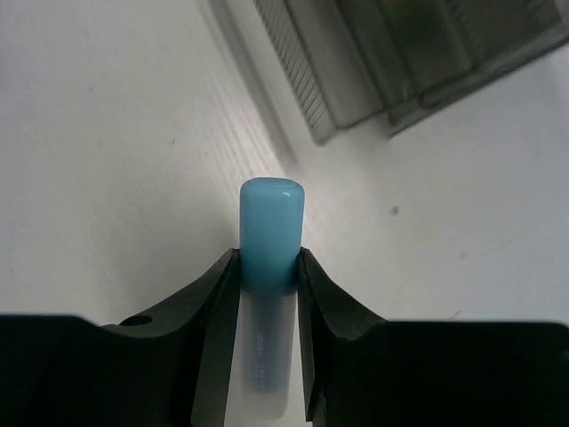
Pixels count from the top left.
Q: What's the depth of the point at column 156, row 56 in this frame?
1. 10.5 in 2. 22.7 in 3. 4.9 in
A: 1. 10.5 in
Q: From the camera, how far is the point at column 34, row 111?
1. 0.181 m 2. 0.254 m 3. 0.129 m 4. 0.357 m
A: 2. 0.254 m
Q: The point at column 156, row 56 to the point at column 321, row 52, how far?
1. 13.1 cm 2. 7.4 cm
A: 1. 13.1 cm
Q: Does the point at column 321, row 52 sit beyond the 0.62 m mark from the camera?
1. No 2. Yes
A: 1. No
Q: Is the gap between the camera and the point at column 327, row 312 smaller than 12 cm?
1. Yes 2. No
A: 1. Yes
